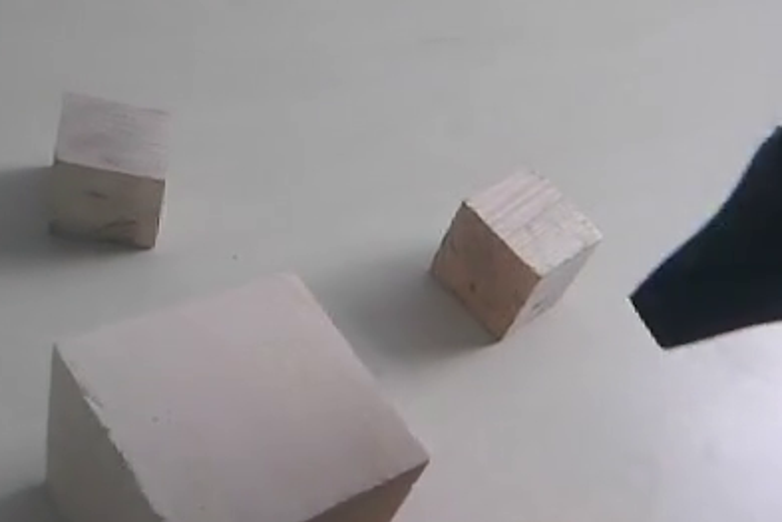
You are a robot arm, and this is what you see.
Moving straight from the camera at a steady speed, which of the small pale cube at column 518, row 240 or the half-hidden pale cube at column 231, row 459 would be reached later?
the small pale cube

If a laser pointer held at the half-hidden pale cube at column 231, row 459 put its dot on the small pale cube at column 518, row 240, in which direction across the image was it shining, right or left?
right

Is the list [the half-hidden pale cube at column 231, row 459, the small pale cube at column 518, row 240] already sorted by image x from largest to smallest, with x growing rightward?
no

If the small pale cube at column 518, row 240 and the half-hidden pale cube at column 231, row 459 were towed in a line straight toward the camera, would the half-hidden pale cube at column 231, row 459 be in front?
yes

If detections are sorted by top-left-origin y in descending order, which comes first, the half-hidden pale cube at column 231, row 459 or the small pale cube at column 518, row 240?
the half-hidden pale cube

